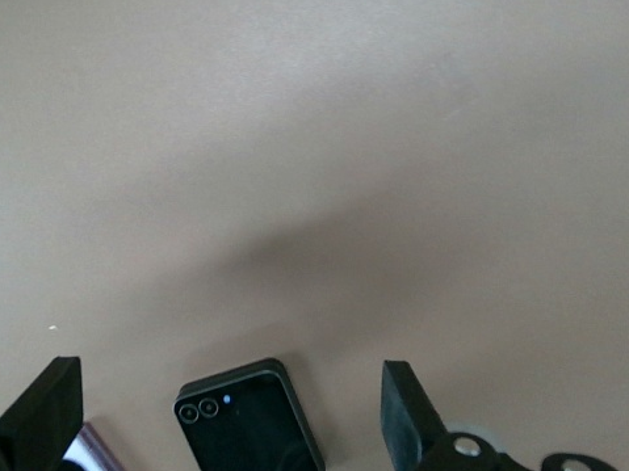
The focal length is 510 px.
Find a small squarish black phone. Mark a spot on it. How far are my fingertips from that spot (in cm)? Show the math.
Where the fingertips would meet: pixel (233, 371), depth ≈ 16.4 cm
Small squarish black phone: pixel (242, 419), depth ≈ 30.7 cm
Forward = object depth − fingertip depth = 30.7 − 16.4 = 14.3 cm
Right of the fingertips ≈ -0.4 cm
Down from the fingertips ≈ 8.4 cm
Distance = √(forward² + right² + down²) = √(14.3² + (-0.4)² + 8.4²) = 16.6 cm
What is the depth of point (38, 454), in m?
0.123
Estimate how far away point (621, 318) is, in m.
0.290
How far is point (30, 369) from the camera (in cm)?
33.1
